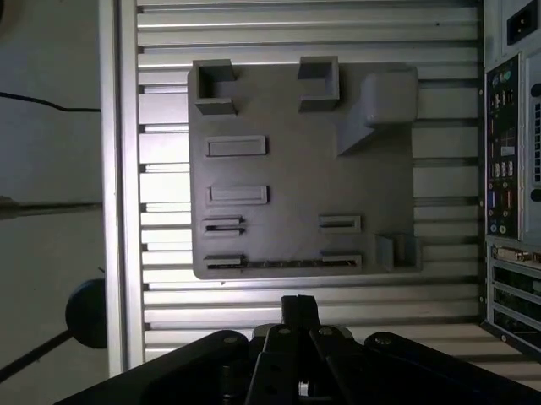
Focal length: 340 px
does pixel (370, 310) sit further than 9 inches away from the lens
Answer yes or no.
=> yes
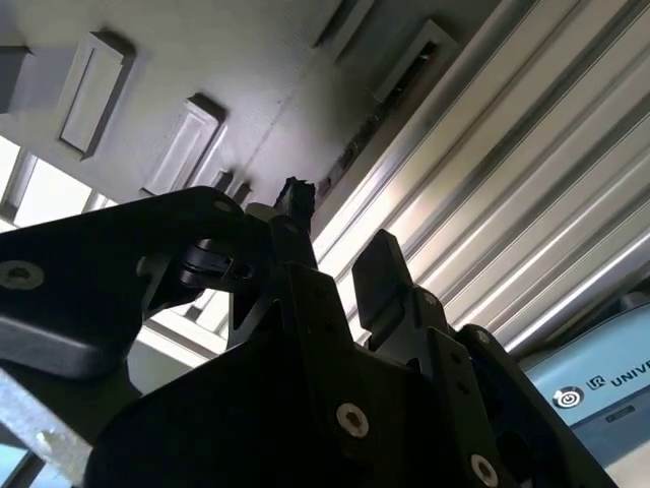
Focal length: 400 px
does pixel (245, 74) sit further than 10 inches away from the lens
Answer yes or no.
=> no
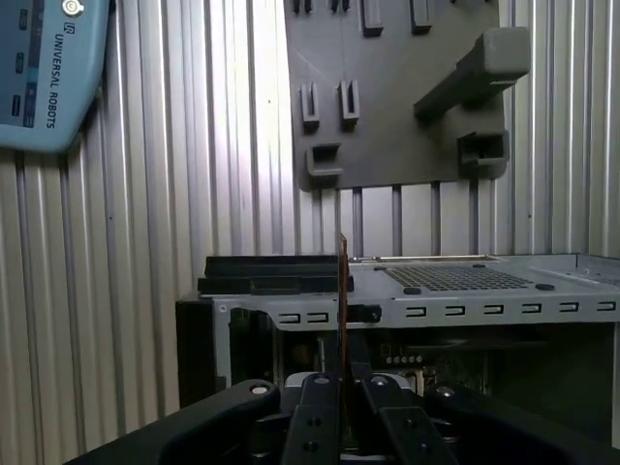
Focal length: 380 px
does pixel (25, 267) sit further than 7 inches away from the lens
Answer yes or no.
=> yes
